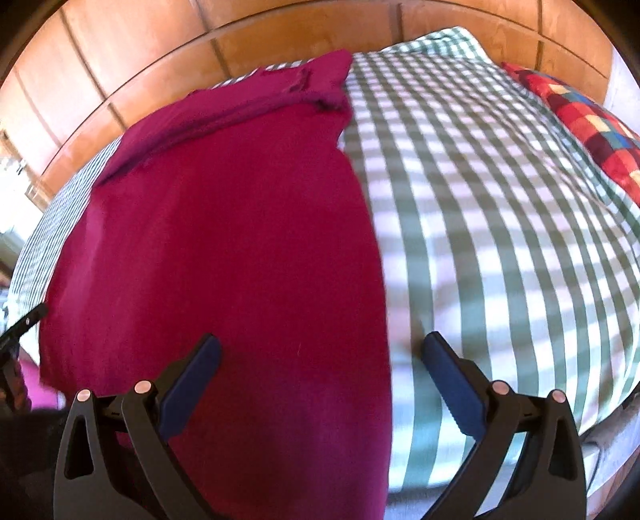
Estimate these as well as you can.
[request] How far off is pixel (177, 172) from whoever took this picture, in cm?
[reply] 21.4 cm.
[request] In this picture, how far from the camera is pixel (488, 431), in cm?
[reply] 4.5 cm.
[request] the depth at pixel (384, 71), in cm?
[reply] 28.5 cm.
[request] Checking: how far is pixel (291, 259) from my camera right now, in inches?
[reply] 5.5 in.
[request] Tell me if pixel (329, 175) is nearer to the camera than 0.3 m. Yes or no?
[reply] Yes.
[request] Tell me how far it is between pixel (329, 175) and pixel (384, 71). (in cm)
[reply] 28.1 cm.
